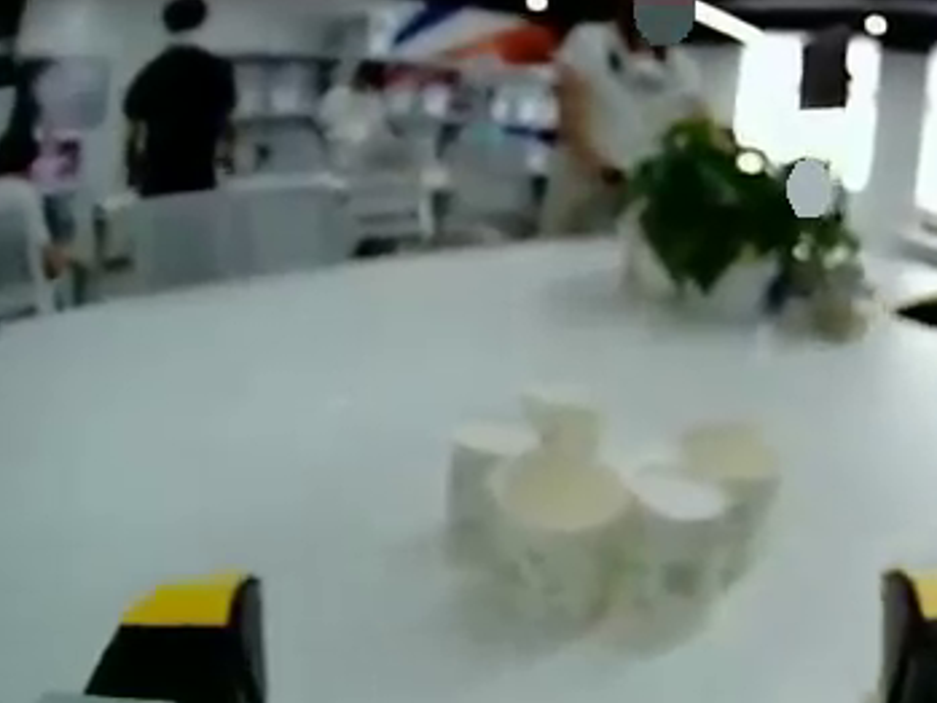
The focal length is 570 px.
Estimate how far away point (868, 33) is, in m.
4.349
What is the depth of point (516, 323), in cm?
79.5
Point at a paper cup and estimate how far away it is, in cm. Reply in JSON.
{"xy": [562, 508], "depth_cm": 27.9}
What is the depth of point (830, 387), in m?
0.647
